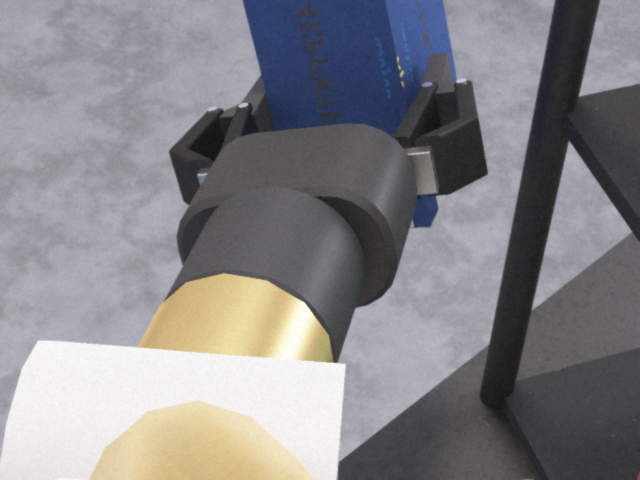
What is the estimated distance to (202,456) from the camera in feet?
1.038

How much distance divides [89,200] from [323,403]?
152.9cm

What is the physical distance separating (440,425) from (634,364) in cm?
12.7

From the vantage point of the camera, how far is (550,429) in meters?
0.792

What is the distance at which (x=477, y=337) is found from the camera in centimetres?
172.3

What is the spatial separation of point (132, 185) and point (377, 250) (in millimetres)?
1418

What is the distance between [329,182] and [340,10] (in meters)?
0.124

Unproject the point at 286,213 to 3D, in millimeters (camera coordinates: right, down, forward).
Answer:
(-12, -9, 482)

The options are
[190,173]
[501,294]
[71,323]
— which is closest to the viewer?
[190,173]

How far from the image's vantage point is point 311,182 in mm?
504

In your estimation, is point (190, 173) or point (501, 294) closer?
point (190, 173)

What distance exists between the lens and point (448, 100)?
589 millimetres

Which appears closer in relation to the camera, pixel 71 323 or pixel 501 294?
pixel 501 294

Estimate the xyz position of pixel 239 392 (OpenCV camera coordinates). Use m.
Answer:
(-0.023, 0.043, 0.380)

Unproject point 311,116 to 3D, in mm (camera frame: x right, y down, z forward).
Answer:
(-4, -57, 630)

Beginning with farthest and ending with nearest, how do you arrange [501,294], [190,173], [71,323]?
[71,323]
[501,294]
[190,173]

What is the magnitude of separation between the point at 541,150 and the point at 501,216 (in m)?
1.219

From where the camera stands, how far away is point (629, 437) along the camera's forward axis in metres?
0.790

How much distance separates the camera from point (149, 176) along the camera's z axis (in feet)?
6.255

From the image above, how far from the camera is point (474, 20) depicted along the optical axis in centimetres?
217.7

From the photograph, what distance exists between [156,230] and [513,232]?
1.168 m

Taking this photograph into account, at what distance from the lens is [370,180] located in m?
0.509
